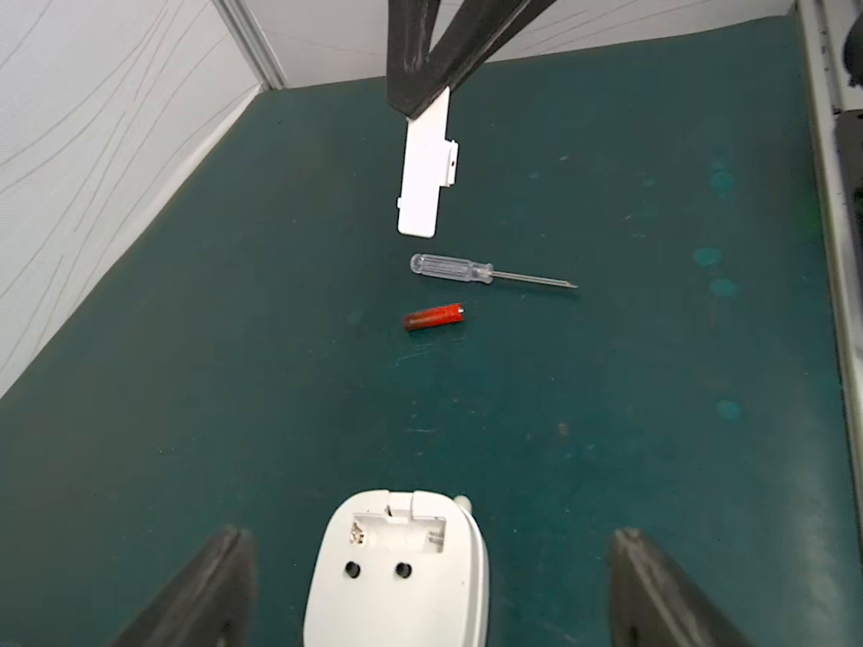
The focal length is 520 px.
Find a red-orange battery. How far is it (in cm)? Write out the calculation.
Pixel: (434, 315)
Edge pixels: (403, 324), (462, 312)
Span in pixels = sqrt((462 - 403)^2 + (324 - 312)^2) = 60 px
True span ≈ 4.9 cm
Distance = focal length * true span / span in pixels = 520 * 4.9 / 60 = 42.5 cm
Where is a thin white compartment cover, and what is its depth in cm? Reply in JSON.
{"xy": [426, 181], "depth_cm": 18.4}
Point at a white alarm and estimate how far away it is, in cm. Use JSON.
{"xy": [396, 610], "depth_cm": 25.5}
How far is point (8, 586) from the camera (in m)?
0.38
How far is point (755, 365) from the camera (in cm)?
31.2
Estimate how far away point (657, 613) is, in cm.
8.0
